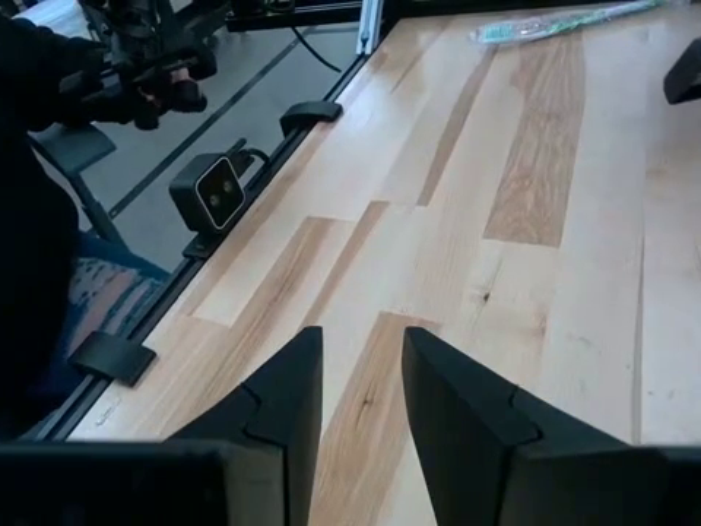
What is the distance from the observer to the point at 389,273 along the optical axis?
30.4 cm

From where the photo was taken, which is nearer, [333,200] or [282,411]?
[282,411]

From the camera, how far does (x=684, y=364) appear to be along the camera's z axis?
0.230m

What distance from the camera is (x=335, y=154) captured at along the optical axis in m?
0.420

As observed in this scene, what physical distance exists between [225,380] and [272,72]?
116.45 inches

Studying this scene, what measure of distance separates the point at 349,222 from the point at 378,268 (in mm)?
54

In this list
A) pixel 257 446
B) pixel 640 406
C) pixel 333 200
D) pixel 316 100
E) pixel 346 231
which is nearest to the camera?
pixel 257 446

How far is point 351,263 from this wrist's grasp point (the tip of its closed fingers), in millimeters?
207

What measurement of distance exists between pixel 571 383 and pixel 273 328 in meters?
0.162

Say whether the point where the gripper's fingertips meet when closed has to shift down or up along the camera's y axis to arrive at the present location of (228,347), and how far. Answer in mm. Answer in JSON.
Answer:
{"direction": "down", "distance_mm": 32}

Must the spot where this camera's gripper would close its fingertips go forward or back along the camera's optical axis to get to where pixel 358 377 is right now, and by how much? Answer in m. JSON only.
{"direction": "forward", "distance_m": 0.143}

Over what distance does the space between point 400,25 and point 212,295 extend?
472 millimetres

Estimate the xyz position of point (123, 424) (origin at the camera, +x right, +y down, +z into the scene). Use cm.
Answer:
(-12.6, 9.0, 25.4)

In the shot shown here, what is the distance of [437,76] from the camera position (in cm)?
49.3

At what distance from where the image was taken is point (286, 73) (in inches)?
112.29

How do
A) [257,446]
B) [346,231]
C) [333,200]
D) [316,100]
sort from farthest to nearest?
[316,100]
[333,200]
[346,231]
[257,446]

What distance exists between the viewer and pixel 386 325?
275 mm

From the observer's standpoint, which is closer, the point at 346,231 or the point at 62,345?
the point at 346,231

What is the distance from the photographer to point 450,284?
28.9 centimetres

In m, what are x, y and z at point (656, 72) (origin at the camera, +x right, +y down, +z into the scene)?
(0.259, -0.162, 0.420)

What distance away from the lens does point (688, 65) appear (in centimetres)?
31.1

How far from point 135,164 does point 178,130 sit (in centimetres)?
33.5

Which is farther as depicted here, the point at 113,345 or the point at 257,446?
the point at 113,345

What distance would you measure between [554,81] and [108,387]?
0.439m

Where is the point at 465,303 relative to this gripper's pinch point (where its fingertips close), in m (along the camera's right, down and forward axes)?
(0.062, 0.004, 0.168)

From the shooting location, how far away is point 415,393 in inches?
3.71

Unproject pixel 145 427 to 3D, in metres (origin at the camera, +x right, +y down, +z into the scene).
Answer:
(-0.112, 0.090, 0.250)
